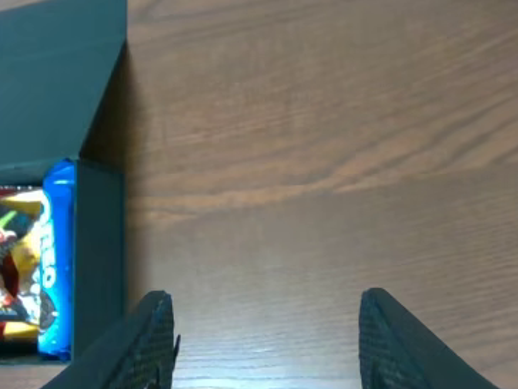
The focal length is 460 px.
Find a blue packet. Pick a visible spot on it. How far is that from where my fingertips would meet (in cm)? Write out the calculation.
Where the fingertips would meet: pixel (259, 324), depth ≈ 9.5 cm
Blue packet: pixel (54, 339), depth ≈ 40.6 cm
Forward = object depth - fingertip depth = 40.6 - 9.5 = 31.1 cm
Right of the fingertips ≈ -18.2 cm
Down from the fingertips ≈ 12.9 cm
Distance = sqrt(forward^2 + right^2 + down^2) = sqrt(31.1^2 + (-18.2)^2 + 12.9^2) = 38.3 cm
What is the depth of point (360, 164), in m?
0.438
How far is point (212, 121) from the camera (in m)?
0.490
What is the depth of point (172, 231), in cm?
47.6
